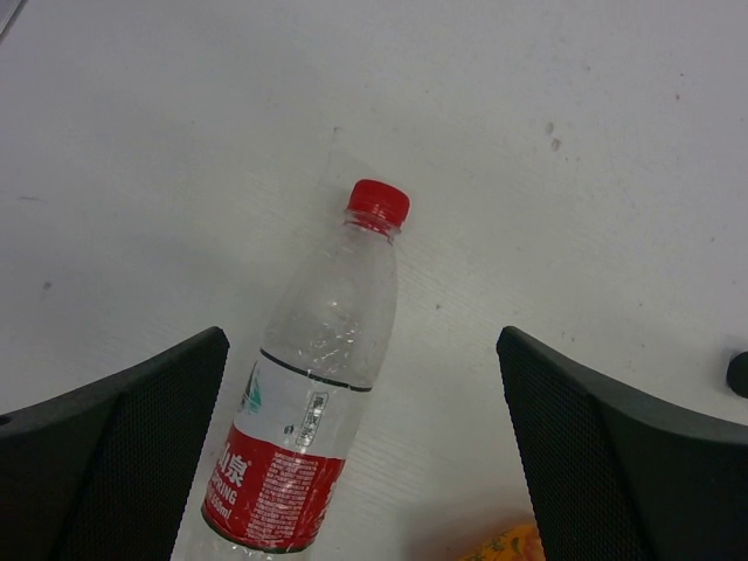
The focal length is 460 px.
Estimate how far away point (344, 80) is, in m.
0.27
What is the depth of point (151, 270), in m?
0.26
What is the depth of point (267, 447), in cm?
20.8
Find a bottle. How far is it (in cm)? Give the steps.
Position in the image: (282, 458)
Edge pixels: (257, 359), (367, 400)
Span in pixels = √((367 - 257)² + (400 - 359)²) = 117 px
Real span ≈ 5.7 cm
Distance from the camera = focal length × real span / span in pixels = 460 × 5.7 / 117 = 22.4 cm
